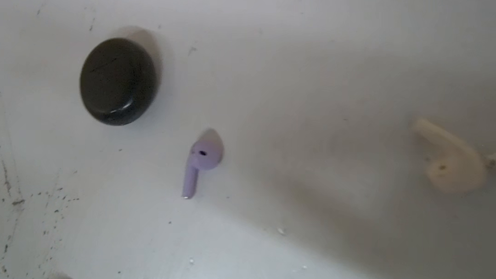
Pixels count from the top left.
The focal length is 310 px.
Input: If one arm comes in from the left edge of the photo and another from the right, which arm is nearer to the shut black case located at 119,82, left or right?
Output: Left.
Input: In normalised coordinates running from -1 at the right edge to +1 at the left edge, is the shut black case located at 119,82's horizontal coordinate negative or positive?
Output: Positive.
